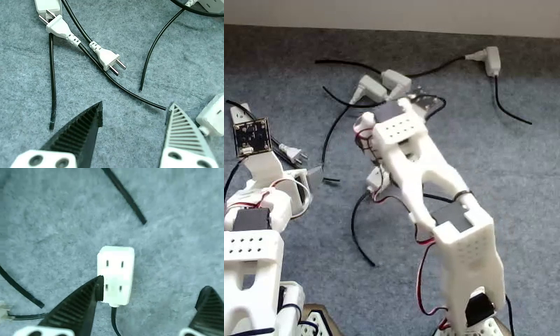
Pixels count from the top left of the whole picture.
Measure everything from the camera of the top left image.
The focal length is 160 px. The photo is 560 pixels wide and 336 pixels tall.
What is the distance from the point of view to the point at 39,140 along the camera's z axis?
0.168 m

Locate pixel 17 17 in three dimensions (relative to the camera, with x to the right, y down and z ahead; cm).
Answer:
(-12.0, -8.4, 20.0)

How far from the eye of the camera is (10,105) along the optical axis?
17.4 cm

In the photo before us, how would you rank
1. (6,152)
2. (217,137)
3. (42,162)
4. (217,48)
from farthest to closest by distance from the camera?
(217,48)
(217,137)
(6,152)
(42,162)

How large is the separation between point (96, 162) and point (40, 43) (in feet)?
0.500

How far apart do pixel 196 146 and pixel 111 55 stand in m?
0.131

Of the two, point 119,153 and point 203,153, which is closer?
point 203,153

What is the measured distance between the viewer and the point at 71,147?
0.272 feet

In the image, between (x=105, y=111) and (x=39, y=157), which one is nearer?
(x=39, y=157)

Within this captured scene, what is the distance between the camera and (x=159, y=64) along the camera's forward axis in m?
0.201

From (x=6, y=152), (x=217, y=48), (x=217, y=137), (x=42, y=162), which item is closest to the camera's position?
(x=42, y=162)

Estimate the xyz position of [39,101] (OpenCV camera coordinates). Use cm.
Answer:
(-8.1, 2.0, 17.8)

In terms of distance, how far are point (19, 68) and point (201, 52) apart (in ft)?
0.749

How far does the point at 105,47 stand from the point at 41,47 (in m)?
0.077

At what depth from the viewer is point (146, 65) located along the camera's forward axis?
194 millimetres

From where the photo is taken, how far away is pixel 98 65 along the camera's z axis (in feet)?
0.626

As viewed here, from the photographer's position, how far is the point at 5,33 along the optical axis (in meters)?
0.193

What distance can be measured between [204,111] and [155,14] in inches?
5.58

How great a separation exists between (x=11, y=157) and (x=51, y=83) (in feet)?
0.281

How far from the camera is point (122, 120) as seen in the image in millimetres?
181

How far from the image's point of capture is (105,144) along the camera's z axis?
17.3 centimetres

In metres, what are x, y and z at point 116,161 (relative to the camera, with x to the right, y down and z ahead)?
(0.005, 0.083, 0.170)

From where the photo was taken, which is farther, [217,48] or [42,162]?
[217,48]
